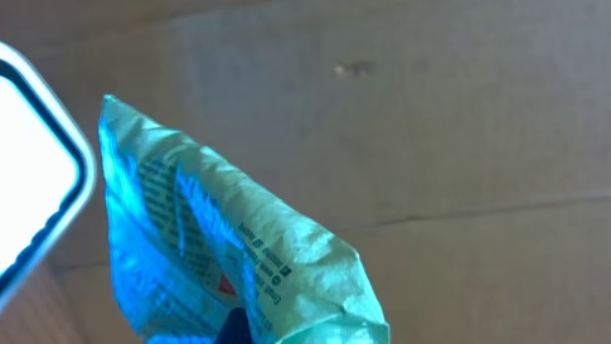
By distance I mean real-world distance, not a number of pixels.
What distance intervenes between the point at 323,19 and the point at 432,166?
10.3 cm

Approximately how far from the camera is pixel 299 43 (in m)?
0.22

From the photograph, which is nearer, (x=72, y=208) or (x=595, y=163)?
(x=72, y=208)

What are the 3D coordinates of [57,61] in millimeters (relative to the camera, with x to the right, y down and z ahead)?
(-145, -65, 232)

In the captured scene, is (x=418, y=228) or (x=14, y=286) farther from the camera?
(x=418, y=228)

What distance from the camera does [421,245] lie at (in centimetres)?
25.9

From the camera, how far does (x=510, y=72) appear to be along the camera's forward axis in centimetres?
22.1

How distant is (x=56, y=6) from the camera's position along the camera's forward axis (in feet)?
0.73

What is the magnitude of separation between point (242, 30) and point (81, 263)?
0.20m

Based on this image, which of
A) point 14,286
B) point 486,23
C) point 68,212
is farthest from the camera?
point 486,23

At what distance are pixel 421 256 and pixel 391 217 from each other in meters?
0.03

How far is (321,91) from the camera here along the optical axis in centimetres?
23.1

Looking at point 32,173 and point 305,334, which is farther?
point 32,173

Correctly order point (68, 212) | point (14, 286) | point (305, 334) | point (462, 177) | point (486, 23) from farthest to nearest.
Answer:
point (462, 177) → point (486, 23) → point (68, 212) → point (14, 286) → point (305, 334)

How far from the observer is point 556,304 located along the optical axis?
0.27 m

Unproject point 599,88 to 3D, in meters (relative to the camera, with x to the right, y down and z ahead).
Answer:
(0.153, -0.043, 0.220)

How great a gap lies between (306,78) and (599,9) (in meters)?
0.15

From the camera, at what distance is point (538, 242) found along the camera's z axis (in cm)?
25.2

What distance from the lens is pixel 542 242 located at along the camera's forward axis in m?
0.25

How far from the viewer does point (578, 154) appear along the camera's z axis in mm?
232

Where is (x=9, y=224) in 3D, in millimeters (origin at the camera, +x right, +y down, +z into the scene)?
(-117, 21, 154)

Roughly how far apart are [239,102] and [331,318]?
0.18 meters

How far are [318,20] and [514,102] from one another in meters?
0.11
